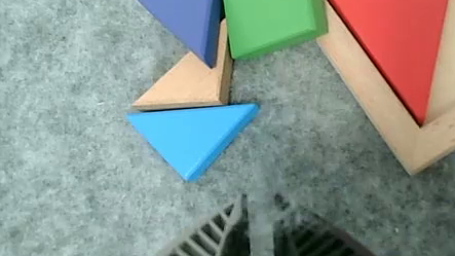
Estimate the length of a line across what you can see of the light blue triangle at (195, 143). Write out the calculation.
Physical size ≈ 2.3 cm
Edges: (192, 108), (198, 176)
Size in pixels = sqrt((198 - 192)^2 + (176 - 108)^2) = 68 px
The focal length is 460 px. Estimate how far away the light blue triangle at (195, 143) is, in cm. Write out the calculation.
Depth = focal length * physical size / size in pixels = 460 * 2.3 / 68 = 15.6 cm
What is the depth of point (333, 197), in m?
0.151
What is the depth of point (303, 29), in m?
0.150
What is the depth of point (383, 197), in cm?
14.8
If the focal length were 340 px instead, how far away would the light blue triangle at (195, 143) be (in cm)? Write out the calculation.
Depth = focal length * physical size / size in pixels = 340 * 2.3 / 68 = 11.5 cm
